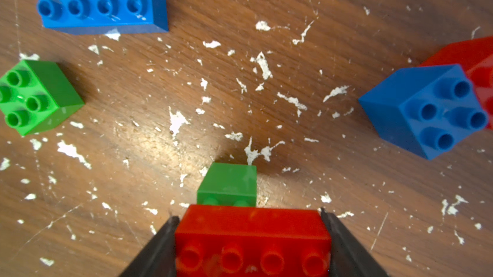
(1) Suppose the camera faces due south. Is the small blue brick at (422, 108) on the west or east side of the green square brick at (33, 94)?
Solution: West
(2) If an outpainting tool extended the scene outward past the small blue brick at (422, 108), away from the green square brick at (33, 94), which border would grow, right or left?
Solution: Right
